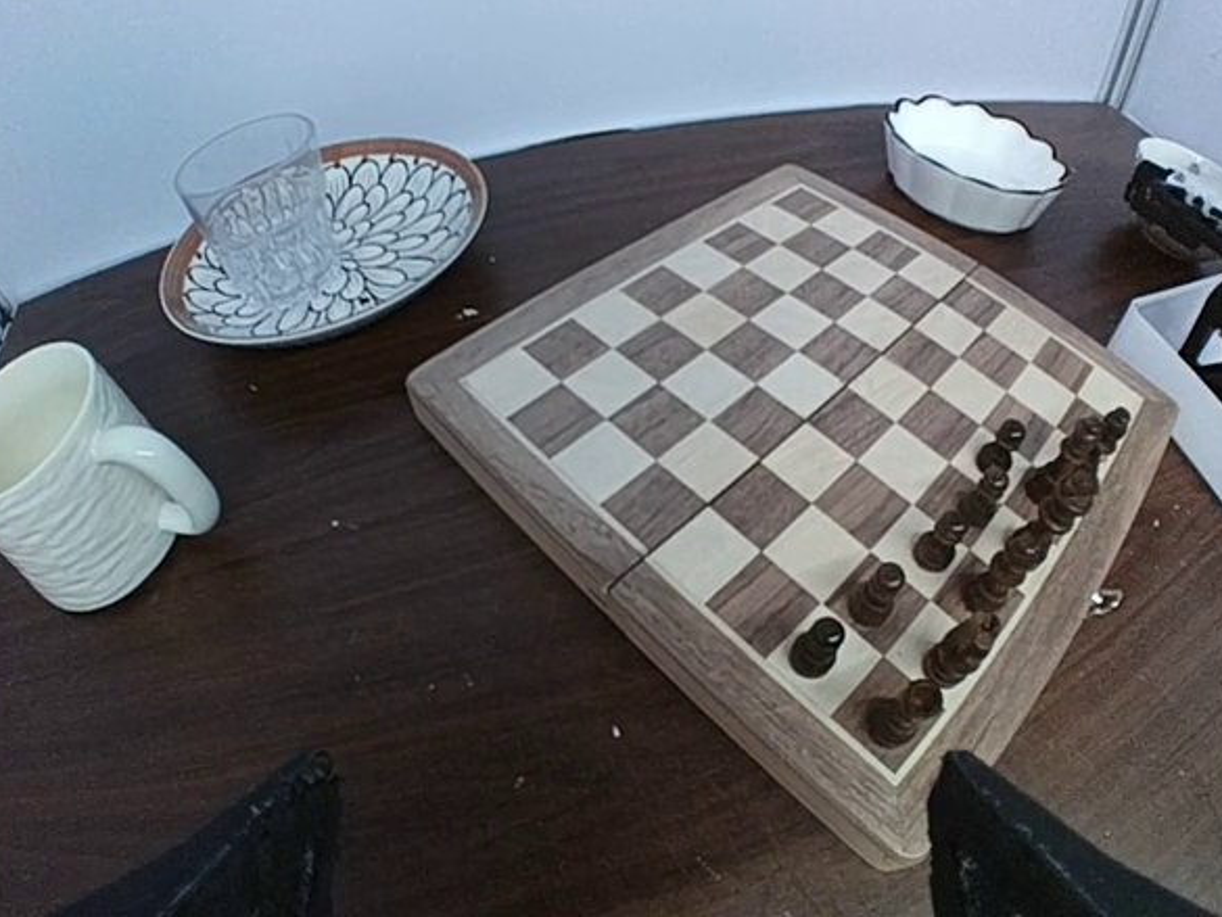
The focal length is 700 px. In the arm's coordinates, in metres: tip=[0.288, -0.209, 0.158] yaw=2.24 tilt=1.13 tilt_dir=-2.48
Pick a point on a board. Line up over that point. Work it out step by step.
Board: pixel (730, 420)
Where the gripper would land: (635, 882)
Gap right in the image ~ 0.040 m
Gap up in the image ~ 0.179 m
Image right, in the arm's axes = (cos(yaw), sin(yaw)) = (cos(2.24), sin(2.24)) = (-0.620, 0.784)
Image up, in the arm's axes = (-sin(yaw), cos(yaw)) = (-0.784, -0.620)
Move = gap right * image right + gap up * image up = 0.040 * (-0.620, 0.784) + 0.179 * (-0.784, -0.620) = (-0.165, -0.080) m
Target = tip + move = (0.288, -0.209) + (-0.165, -0.080) = (0.123, -0.289) m
Length of the move = sqrt((-0.165)**2 + (-0.080)**2) = 0.183 m
Already lined up (within 0.02 m)? 0.183 >= 0.02, so no
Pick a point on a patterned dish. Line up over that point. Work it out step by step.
Patterned dish: pixel (406, 197)
Where the gripper would land: (635, 882)
Gap right in the image ~ -0.153 m
Gap up in the image ~ 0.381 m
Image right, in the arm's axes = (cos(yaw), sin(yaw)) = (cos(2.24), sin(2.24)) = (-0.620, 0.784)
Image up, in the arm's axes = (-sin(yaw), cos(yaw)) = (-0.784, -0.620)
Move = gap right * image right + gap up * image up = -0.153 * (-0.620, 0.784) + 0.381 * (-0.784, -0.620) = (-0.204, -0.356) m
Target = tip + move = (0.288, -0.209) + (-0.204, -0.356) = (0.084, -0.565) m
Length of the move = sqrt((-0.204)**2 + (-0.356)**2) = 0.410 m
Already lined up (within 0.02 m)? 0.410 >= 0.02, so no
